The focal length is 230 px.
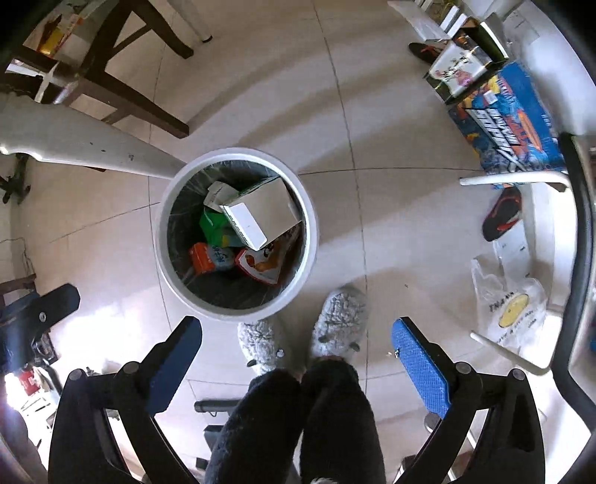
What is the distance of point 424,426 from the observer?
57.6 centimetres

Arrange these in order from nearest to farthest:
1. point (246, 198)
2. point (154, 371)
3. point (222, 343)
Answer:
point (154, 371) < point (246, 198) < point (222, 343)

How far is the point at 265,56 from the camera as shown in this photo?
50.9 centimetres

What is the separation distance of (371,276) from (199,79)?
0.792 meters

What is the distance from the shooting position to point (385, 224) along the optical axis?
54.6 cm

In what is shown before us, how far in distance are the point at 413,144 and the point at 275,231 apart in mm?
478

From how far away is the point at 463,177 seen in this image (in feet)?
1.679

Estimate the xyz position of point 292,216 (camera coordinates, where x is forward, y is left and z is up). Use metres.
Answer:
(0.322, 0.006, 0.048)

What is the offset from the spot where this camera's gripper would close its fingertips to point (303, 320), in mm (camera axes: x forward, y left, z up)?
(455, -15, -145)

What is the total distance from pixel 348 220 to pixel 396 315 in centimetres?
29.1

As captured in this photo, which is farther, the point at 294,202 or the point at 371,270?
the point at 371,270

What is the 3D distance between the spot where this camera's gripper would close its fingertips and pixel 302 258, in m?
0.190

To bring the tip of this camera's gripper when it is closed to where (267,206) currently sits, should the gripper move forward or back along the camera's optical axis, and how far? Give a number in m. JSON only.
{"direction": "forward", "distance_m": 0.175}

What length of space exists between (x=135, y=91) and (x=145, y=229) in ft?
1.361

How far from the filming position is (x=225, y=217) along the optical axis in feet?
1.180

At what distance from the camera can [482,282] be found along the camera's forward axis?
50.2cm

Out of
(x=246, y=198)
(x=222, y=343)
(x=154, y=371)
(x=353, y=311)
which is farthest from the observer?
(x=222, y=343)

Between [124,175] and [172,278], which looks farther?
[124,175]

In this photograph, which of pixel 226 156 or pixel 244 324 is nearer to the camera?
pixel 226 156

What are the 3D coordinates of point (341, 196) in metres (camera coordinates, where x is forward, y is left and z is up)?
(0.546, -0.110, 0.135)

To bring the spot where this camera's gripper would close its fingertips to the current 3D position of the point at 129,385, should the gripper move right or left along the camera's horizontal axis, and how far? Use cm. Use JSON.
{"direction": "left", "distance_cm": 6.1}

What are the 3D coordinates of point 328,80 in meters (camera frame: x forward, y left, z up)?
(0.510, -0.089, 0.478)

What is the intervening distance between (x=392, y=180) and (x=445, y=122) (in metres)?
0.285

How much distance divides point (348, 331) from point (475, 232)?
1.553 ft

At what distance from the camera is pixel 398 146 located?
520 millimetres

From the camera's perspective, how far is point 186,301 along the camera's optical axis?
31.7 cm

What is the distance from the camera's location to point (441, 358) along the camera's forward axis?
0.070 metres
